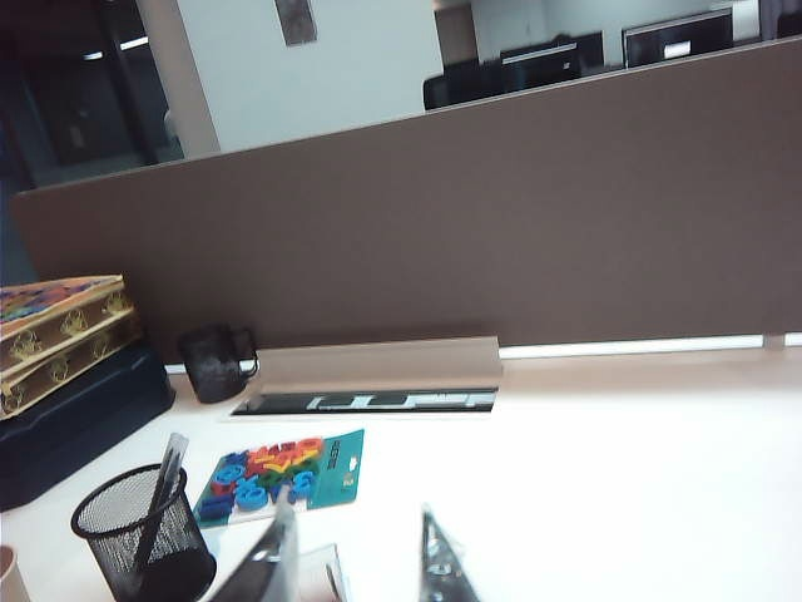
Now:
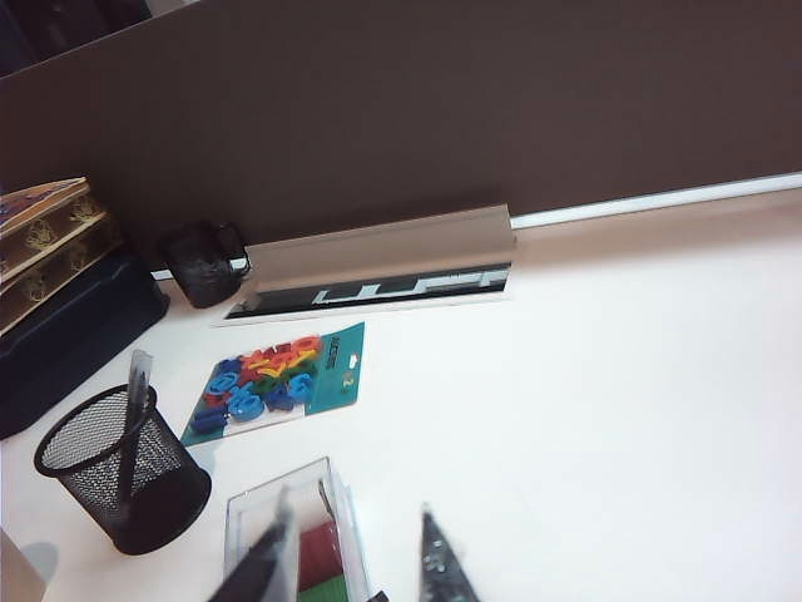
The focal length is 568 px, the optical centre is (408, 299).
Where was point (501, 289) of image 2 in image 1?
[489, 410]
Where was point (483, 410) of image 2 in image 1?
[471, 516]
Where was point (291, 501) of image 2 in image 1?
[300, 581]
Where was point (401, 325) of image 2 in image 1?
[398, 435]
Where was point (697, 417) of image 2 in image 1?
[654, 534]
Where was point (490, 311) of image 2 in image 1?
[477, 429]
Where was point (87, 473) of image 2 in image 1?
[113, 540]
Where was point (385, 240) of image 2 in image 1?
[387, 356]
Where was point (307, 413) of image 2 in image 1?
[309, 508]
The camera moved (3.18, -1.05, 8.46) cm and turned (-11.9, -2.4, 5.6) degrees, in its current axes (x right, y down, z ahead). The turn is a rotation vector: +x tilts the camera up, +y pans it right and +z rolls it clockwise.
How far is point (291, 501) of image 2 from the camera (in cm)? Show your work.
Same point in image 1: (300, 581)
Lens distortion: small
Corrected for the turn = (300, 581) rotated by (11.9, 2.4, -5.6) degrees = (352, 452)
Parallax in x = 352 - 291 = 61 px
Pixels from centre = 352 - 408 = -56 px
Depth = (focal length · move right - pixels from centre · move ahead) / parallax = (568 · 3.18 - (-56) · 8.46) / 61 = (1806.24 - (-473.76)) / 61 = 2280 / 61 = 37.4 cm
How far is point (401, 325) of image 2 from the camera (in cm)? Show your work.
Same point in image 1: (398, 435)
Lens distortion: small
Corrected for the turn = (398, 435) rotated by (11.9, 2.4, -5.6) degrees = (429, 314)
Parallax in x = 429 - 401 = 28 px
Pixels from centre = 429 - 408 = 21 px
Depth = (focal length · move right - pixels from centre · move ahead) / parallax = (568 · 3.18 - 21 · 8.46) / 28 = (1806.24 - 177.66) / 28 = 1628.58 / 28 = 58.2 cm
